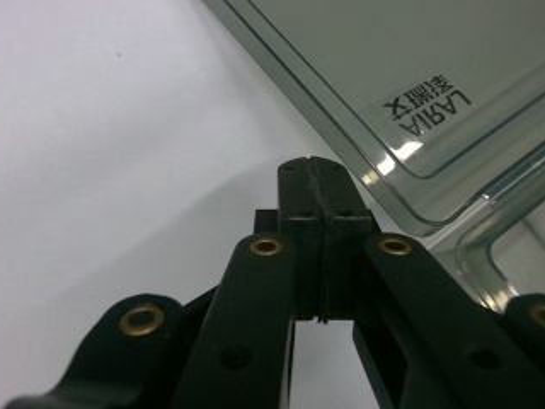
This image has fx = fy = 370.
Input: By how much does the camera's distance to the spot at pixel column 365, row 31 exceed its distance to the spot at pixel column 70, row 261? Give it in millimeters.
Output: 33mm
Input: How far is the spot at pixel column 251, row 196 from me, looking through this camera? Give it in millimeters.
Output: 124mm
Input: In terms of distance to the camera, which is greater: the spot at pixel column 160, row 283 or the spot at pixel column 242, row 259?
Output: The spot at pixel column 160, row 283
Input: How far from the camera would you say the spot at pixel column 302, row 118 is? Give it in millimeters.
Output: 134mm
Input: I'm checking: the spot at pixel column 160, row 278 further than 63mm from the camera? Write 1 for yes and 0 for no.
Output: 1
